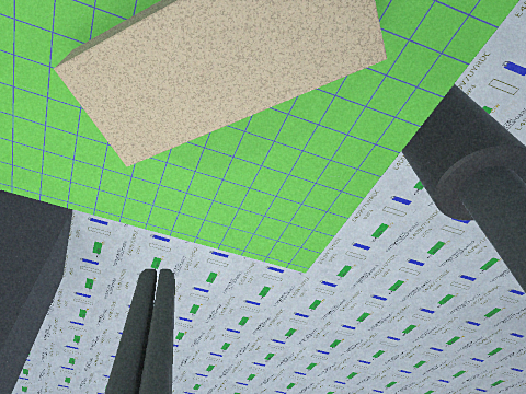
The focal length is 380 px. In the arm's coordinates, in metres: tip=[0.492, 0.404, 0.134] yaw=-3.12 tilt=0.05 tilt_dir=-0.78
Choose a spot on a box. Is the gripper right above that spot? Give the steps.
Box: at (213, 65)
Spot straight below the gripper: (203, 43)
Gap right in the picture ~ 0.007 m
Gap up in the picture ~ -0.015 m
Picture right, in the arm's axes = (cos(yaw), sin(yaw)) = (cos(-3.12), sin(-3.12)) = (-1.000, -0.022)
Picture up, in the arm's axes = (-sin(yaw), cos(yaw)) = (0.022, -1.000)
Move = gap right * picture right + gap up * picture up = 0.007 * (-1.000, -0.022) + (-0.015) * (0.022, -1.000) = (-0.007, 0.015) m
Goal = tip + move = (0.492, 0.404) + (-0.007, 0.015) = (0.485, 0.419) m
Length of the move = sqrt((-0.007)**2 + 0.015**2) = 0.017 m
Lined up (within 0.02 m)? 0.017 < 0.02, so yes
